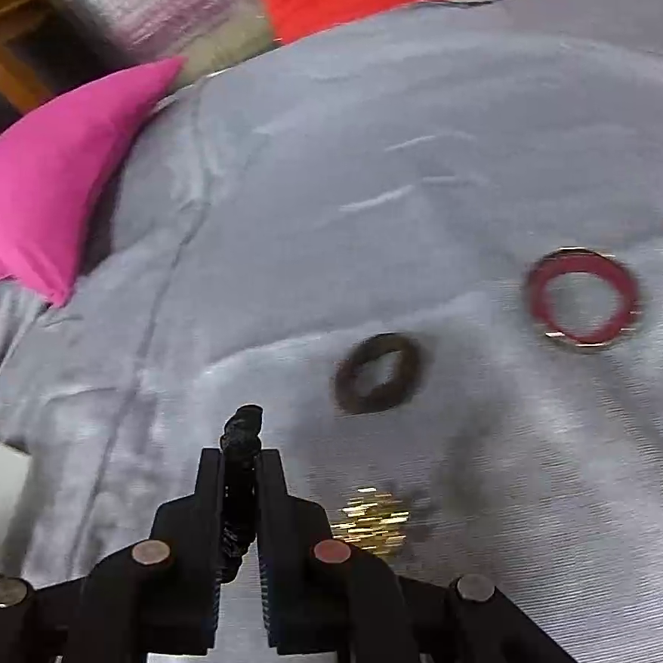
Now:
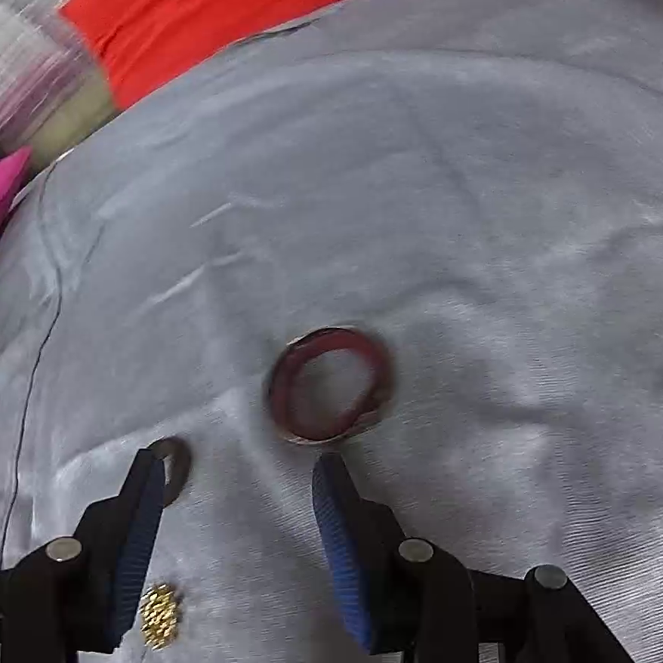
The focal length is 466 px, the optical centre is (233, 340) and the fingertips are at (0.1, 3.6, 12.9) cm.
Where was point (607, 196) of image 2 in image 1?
out of view
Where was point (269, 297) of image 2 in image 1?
[498, 217]
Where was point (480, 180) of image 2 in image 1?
out of view
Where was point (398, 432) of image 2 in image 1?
[647, 351]
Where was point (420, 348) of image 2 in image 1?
out of view
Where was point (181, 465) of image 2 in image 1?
[408, 363]
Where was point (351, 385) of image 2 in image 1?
[603, 303]
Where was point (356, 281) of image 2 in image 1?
[588, 217]
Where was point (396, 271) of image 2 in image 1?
[624, 217]
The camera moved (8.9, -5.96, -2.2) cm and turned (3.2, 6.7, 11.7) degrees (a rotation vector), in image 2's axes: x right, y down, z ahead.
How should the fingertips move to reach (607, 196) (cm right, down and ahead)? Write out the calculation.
Match in image 1: out of view, so can't triangulate
Depth ≈ 16.0 cm
Right of the camera ≈ 17.8 cm
Down from the camera ≈ -6.9 cm
Offset = (right, down, depth) - fingertips = (17.8, -6.9, 16.0) - (0.1, 3.6, 12.9) = (17.7, -10.5, 3.1) cm
Between the fingers? no
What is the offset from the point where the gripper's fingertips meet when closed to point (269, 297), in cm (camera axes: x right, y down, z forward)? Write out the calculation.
Match in image 1: (498, 217)
Lens distortion: too large to triangulate
Depth ≈ 27.4 cm
Right of the camera = (x - centre x) * depth / focal length = (269 - 233) * 27.4 / 466 = 2.1 cm
Down from the camera = (y - centre y) * depth / focal length = (297 - 340) * 27.4 / 466 = -2.5 cm
Offset = (right, down, depth) - fingertips = (2.1, -2.5, 27.4) - (0.1, 3.6, 12.9) = (2.0, -6.1, 14.5) cm
Between the fingers? no
